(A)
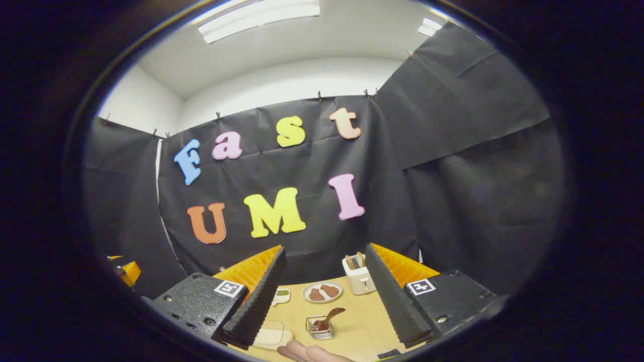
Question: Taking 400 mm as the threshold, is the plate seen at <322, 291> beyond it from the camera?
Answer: yes

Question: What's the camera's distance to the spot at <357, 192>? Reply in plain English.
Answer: Estimated at 1017 mm.

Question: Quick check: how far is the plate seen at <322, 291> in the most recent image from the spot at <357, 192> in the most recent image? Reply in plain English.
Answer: That's roughly 702 mm.

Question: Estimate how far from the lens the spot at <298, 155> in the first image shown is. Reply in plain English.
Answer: Roughly 1036 mm from the viewpoint.

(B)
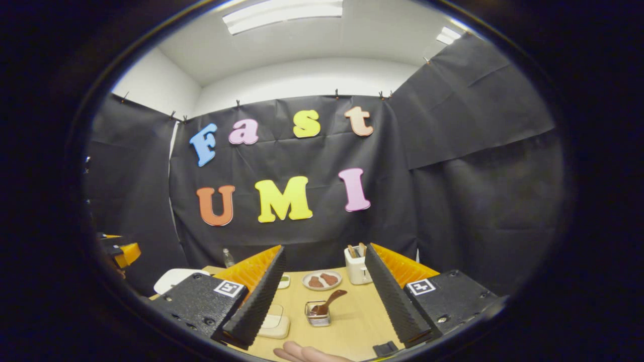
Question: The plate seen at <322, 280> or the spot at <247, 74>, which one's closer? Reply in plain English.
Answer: The plate seen at <322, 280> is nearer.

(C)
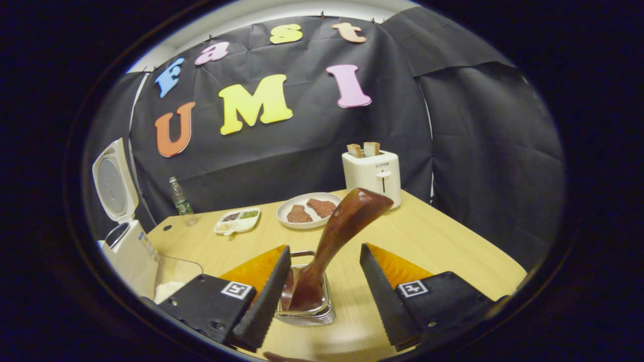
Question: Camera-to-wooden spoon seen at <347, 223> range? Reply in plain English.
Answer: Somewhere near 100 mm.

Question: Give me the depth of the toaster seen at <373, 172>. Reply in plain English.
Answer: Roughly 377 mm from the viewpoint.

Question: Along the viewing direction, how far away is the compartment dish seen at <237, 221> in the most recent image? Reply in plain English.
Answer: The compartment dish seen at <237, 221> in the most recent image sits about 472 mm away.

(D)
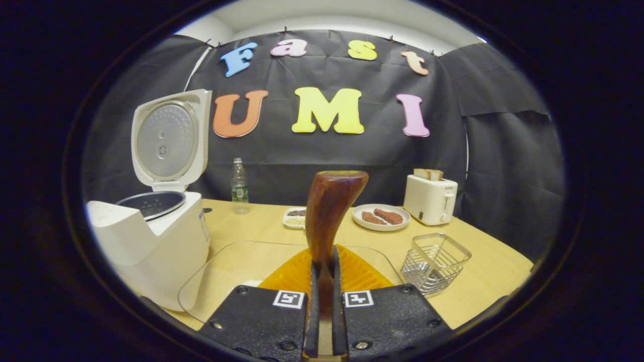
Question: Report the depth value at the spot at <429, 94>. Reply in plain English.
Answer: It's 699 mm away.

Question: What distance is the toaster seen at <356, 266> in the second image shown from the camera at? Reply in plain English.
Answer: About 628 mm.

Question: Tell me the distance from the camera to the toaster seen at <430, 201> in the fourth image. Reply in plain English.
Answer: 444 mm, roughly.

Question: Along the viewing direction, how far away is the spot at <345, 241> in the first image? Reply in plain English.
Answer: About 993 mm from the camera.

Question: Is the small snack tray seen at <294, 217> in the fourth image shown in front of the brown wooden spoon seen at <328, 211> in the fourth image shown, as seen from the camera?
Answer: no

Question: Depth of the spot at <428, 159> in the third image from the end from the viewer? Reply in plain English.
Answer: 842 mm from the camera.

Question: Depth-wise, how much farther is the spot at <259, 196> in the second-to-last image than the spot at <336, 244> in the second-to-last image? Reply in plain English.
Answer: Around 627 mm deeper.

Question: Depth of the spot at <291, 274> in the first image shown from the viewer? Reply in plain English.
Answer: I'd say 903 mm.

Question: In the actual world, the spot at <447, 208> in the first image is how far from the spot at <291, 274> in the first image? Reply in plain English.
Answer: Best guess: 1057 mm.

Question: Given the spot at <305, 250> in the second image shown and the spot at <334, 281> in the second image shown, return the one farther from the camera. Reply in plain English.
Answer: The spot at <305, 250> in the second image shown, it's more distant.

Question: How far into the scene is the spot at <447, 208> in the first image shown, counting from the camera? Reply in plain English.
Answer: Around 685 mm.

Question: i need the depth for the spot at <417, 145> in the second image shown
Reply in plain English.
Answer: The spot at <417, 145> in the second image shown sits about 918 mm away.

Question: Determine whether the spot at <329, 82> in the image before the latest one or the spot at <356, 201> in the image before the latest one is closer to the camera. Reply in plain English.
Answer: The spot at <356, 201> in the image before the latest one, I think.

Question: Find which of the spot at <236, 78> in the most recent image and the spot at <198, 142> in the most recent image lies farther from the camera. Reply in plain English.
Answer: The spot at <236, 78> in the most recent image lies farther out.

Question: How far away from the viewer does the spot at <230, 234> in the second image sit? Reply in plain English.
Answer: It's about 924 mm away.

